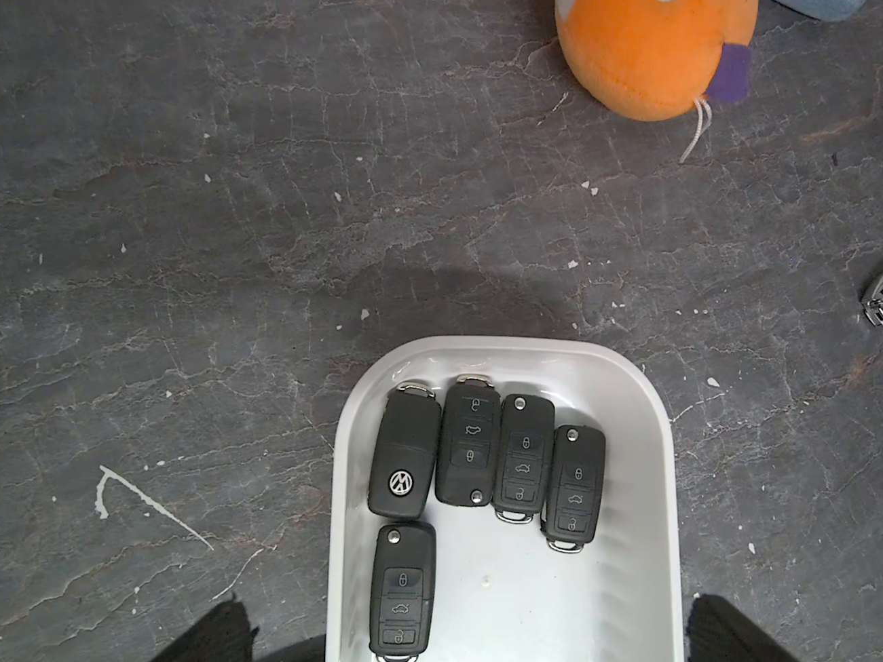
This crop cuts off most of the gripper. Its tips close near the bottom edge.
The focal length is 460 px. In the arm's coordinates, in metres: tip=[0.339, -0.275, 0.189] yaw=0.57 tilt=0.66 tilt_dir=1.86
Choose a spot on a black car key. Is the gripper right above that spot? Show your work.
Black car key: at (404, 541)
Where the gripper would land: (409, 521)
Error right in the image ≈ -0.003 m
Error up in the image ≈ -0.009 m
Image right, in the arm's axes = (cos(yaw), sin(yaw)) = (cos(0.57), sin(0.57)) = (0.842, 0.540)
Image up, in the arm's axes = (-sin(yaw), cos(yaw)) = (-0.540, 0.842)
Move = error right × image right + error up × image up = -0.003 × (0.842, 0.540) + (-0.009) × (-0.540, 0.842) = (0.002, -0.009) m
New position = tip + move = (0.339, -0.275) + (0.002, -0.009) = (0.341, -0.284) m
Distance to move = √(0.002² + (-0.009)²) = 0.009 m
Lined up (within 0.02 m)? 0.009 < 0.02, so yes
